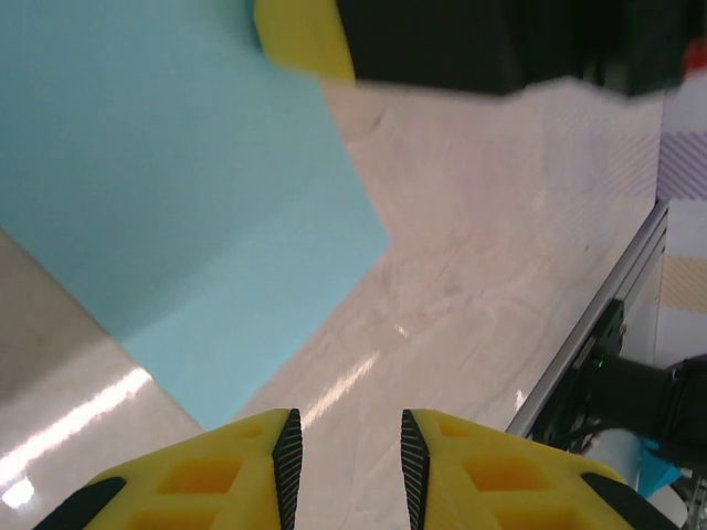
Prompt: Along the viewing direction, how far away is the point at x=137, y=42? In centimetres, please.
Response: 10.2

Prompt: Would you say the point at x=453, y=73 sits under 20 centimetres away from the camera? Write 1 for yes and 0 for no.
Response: 1

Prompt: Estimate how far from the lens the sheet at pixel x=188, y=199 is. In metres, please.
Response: 0.117

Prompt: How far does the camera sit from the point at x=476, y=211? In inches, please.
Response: 8.9

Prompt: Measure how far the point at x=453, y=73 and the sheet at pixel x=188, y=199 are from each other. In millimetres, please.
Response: 74

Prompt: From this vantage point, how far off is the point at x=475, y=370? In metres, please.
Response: 0.257

